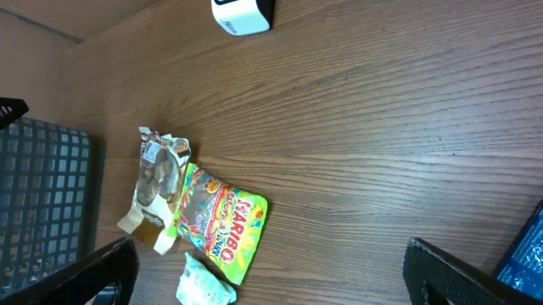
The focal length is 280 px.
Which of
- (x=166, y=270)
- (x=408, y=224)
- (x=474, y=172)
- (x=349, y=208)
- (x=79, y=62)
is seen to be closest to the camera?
(x=474, y=172)

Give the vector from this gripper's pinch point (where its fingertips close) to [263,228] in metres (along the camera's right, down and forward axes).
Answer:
(-0.008, 0.084, 0.331)

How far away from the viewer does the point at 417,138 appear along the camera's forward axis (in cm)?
32.2

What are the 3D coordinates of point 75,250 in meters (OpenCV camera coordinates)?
(-0.461, 0.236, 0.648)

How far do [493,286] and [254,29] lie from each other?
0.471m

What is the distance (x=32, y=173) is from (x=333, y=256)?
62.3 centimetres

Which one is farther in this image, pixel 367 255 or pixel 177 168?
pixel 177 168

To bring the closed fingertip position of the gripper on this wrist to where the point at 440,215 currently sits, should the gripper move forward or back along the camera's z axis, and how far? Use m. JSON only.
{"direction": "forward", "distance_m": 0.206}

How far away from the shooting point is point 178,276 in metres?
0.519

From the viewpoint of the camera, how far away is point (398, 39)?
0.345 meters

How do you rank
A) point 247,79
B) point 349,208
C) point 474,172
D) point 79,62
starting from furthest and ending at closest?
point 79,62 → point 247,79 → point 349,208 → point 474,172

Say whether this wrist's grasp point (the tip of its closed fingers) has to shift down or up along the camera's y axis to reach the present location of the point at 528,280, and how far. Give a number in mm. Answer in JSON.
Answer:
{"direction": "down", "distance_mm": 76}

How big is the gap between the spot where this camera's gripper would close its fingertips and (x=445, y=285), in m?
0.052

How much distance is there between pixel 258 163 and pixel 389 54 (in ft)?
0.791

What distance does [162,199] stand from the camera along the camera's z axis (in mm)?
525

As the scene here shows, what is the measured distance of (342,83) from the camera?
1.246 ft

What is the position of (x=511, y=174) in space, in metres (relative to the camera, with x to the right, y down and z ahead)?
(0.242, 0.024, 0.272)

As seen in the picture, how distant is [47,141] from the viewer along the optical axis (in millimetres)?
594

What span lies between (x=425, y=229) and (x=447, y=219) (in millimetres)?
25

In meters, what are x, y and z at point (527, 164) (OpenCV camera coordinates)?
(0.253, 0.013, 0.267)

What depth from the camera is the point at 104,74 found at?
30.13 inches

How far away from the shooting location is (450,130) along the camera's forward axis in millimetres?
305

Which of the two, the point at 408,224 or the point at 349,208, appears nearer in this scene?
the point at 408,224

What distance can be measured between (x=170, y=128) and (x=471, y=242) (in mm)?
528

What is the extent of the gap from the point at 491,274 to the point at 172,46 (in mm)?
652

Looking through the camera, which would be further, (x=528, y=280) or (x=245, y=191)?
(x=245, y=191)

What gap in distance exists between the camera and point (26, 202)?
0.563m
